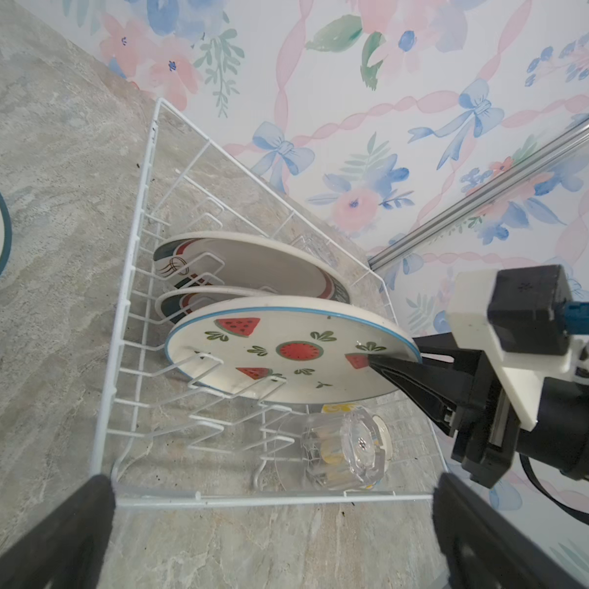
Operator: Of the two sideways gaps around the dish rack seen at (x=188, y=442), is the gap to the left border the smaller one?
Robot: yes
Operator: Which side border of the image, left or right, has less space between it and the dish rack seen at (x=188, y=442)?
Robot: left
